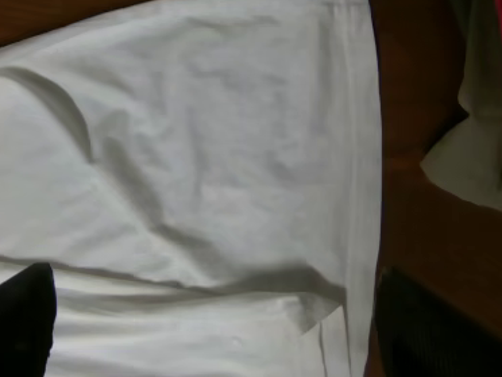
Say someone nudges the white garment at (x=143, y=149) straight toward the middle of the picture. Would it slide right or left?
Right
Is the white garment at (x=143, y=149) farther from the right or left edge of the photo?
Right
